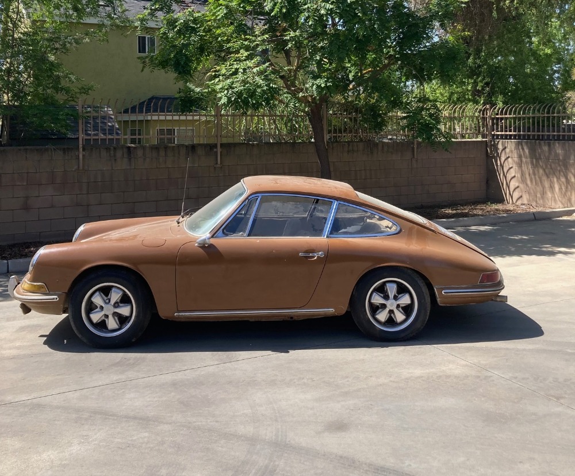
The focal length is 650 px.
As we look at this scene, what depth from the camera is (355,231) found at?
5.96 metres

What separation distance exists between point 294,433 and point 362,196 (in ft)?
9.55

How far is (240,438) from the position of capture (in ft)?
13.3

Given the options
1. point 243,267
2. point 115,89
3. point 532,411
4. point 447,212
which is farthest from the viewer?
point 115,89

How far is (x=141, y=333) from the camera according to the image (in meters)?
5.70

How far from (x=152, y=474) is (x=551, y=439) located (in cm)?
243

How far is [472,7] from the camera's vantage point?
1692cm

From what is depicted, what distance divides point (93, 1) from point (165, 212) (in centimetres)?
427

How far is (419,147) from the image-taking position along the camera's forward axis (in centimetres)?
1466

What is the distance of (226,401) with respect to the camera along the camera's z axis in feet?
15.1

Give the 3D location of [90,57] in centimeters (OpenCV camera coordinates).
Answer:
(-679, -622, 2247)

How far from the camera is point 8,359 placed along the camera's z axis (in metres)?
5.49

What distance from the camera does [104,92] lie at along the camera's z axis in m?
22.9

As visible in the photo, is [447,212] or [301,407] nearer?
[301,407]

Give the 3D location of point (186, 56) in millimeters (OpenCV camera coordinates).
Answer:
(-1832, -3293, 11820)

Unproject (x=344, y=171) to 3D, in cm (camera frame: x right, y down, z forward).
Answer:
(120, -140, 1376)

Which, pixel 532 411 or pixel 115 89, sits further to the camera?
pixel 115 89

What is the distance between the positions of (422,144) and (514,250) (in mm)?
4991

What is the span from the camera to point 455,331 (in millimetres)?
6230

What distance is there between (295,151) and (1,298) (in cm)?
704

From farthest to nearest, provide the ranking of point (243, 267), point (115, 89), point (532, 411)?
point (115, 89)
point (243, 267)
point (532, 411)

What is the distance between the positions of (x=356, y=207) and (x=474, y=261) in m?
1.18

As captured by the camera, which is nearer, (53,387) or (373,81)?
(53,387)
